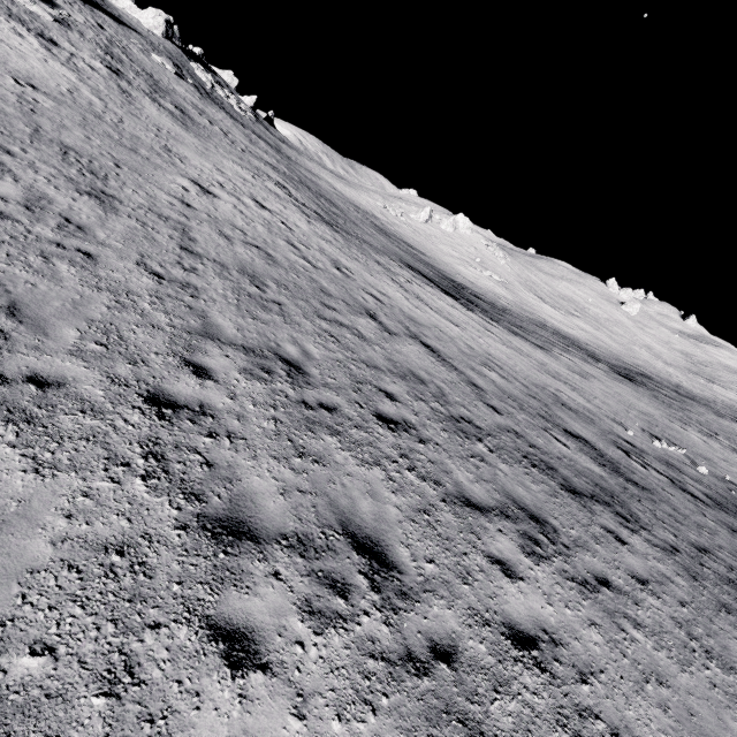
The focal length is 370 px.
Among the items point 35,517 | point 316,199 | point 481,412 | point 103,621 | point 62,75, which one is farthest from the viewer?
point 316,199

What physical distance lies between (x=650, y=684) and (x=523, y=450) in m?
4.97

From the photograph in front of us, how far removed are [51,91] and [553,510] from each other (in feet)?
76.3

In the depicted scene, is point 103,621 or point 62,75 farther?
point 62,75

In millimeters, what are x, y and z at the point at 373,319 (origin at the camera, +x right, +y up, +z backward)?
(176, 1660, -12500)

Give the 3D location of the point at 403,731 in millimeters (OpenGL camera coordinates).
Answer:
(322, -3335, -3383)

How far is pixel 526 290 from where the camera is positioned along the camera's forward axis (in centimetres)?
5253

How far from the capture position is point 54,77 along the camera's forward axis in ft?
54.1

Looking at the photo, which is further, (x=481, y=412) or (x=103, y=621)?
(x=481, y=412)

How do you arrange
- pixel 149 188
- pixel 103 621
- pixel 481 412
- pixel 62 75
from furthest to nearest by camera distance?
pixel 62 75 > pixel 149 188 > pixel 481 412 > pixel 103 621

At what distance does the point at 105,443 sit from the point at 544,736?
19.2 feet

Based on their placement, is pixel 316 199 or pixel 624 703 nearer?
pixel 624 703

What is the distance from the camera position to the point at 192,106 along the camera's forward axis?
28.5 metres

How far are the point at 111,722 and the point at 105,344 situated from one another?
4.74 m

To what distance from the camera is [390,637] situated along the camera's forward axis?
4.04 m

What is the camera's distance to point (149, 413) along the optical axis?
5004 mm

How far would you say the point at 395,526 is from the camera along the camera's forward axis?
17.7ft

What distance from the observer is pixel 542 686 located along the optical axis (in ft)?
14.4

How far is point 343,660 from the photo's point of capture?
3.64 m

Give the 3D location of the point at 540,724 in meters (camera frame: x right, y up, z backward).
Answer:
(1.87, -3.87, -4.00)

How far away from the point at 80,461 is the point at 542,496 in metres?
8.25

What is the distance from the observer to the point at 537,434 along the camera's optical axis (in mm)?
10945

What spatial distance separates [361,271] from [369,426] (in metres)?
11.5
